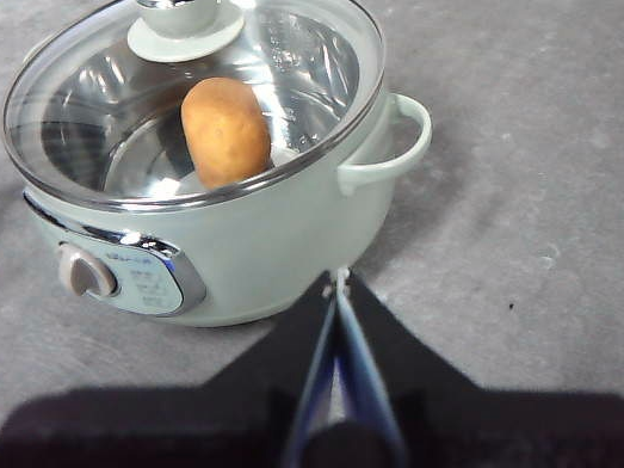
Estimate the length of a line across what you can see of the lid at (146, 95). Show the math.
Physical size ~ 22.9 cm
Edges: (3, 111), (382, 70)
Size in the image = sqrt((382 - 3)**2 + (111 - 70)**2) = 381 px
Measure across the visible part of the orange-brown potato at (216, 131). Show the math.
Physical size ~ 5.3 cm
Edges: (187, 141), (263, 116)
Size in the image = sqrt((263 - 187)**2 + (141 - 116)**2) = 80 px
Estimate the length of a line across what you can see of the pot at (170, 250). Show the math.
Physical size ~ 22.4 cm
Edges: (48, 239), (383, 48)
Size in the image = sqrt((383 - 48)**2 + (239 - 48)**2) = 386 px
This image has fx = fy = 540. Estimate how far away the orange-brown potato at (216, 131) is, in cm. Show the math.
Distance = focal length * physical size / size in the image = 540 * 5.3 / 80 = 35.8 cm
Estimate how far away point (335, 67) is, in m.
0.382
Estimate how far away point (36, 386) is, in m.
0.352
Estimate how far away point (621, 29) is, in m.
0.555
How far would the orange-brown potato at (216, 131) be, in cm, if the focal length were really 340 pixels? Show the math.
Distance = focal length * physical size / size in the image = 340 * 5.3 / 80 = 22.5 cm
